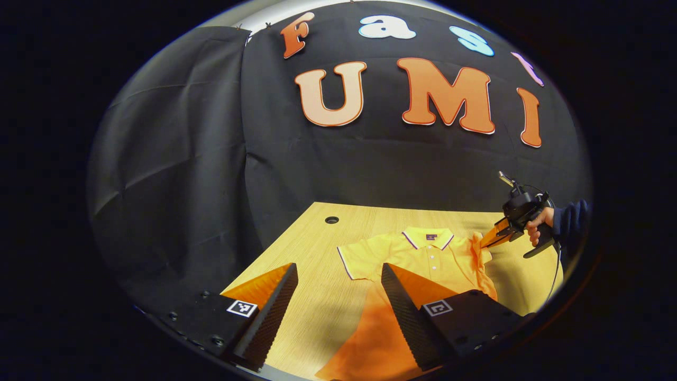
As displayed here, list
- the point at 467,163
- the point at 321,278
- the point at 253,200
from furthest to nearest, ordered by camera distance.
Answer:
the point at 253,200, the point at 467,163, the point at 321,278

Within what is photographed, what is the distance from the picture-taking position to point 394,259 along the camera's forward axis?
0.444m

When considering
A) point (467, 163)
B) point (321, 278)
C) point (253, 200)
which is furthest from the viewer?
point (253, 200)

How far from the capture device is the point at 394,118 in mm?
547

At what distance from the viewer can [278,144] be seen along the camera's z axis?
69.8cm

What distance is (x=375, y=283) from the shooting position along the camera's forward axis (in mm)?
357

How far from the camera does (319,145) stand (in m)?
0.690

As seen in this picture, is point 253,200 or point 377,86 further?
point 253,200

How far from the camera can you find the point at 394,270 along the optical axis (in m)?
0.131

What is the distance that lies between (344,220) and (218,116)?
754mm

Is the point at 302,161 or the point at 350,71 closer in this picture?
the point at 350,71

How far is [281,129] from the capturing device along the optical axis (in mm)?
674

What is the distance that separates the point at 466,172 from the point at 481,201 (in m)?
0.183

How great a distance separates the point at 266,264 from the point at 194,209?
1.266ft

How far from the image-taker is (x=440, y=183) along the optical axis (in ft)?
2.033

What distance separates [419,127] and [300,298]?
0.719 m

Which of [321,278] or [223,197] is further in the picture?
[223,197]

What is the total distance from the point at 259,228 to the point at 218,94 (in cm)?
77.1

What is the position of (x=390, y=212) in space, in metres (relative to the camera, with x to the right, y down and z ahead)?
(0.233, 0.094, 0.728)

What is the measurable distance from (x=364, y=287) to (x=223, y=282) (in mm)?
685

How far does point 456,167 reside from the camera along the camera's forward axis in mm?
566

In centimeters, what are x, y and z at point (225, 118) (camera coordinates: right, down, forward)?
(-48.7, -37.2, 54.3)

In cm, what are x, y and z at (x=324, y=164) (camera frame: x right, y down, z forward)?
(-6.0, -14.4, 72.9)
